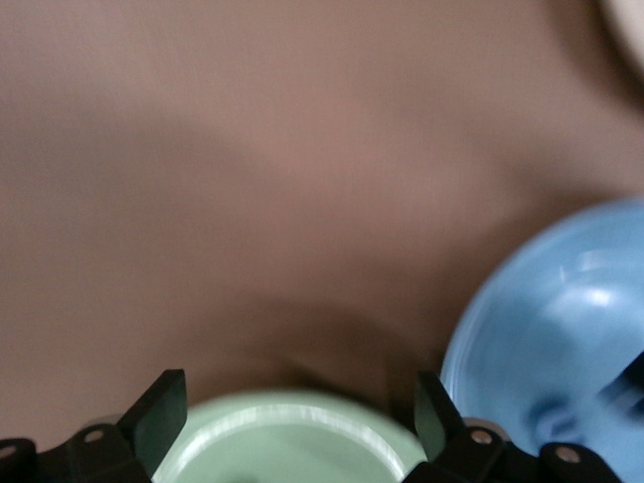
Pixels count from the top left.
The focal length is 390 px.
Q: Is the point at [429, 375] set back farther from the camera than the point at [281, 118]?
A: No.
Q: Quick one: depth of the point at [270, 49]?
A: 18.4 centimetres.
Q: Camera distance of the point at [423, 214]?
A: 19.9 centimetres.
